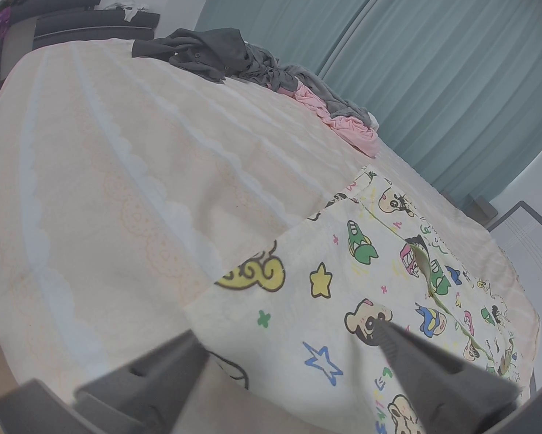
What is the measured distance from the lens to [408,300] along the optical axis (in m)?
0.138

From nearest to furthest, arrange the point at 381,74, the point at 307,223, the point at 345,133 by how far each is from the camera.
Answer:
the point at 307,223, the point at 345,133, the point at 381,74

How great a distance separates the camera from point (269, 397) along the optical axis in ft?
0.212

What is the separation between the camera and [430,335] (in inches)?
4.83

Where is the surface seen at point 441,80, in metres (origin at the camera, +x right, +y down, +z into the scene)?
(1.136, -0.989, 0.825)

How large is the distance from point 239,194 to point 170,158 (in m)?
0.063

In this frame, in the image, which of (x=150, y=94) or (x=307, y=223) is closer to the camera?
(x=307, y=223)

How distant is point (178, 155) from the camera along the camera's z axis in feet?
0.486

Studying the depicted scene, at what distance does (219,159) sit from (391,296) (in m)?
0.192

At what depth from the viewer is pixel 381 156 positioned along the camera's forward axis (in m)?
0.608

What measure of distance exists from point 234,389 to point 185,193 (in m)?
0.118

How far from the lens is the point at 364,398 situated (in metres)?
0.072

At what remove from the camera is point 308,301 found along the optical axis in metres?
0.098

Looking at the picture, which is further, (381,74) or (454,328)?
(381,74)

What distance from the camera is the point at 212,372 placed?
6.9 centimetres

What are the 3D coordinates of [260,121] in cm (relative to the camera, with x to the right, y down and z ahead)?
(-1.9, -14.7, 27.8)

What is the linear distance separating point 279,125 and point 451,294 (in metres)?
0.380

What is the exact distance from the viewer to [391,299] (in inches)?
5.06

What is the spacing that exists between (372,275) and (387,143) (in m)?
1.500

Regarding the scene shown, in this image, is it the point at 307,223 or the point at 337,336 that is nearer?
the point at 337,336

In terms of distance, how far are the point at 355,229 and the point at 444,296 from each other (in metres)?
0.177

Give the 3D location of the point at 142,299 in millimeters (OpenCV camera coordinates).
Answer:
(-60, 36, 74)

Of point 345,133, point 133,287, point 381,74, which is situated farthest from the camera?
point 381,74
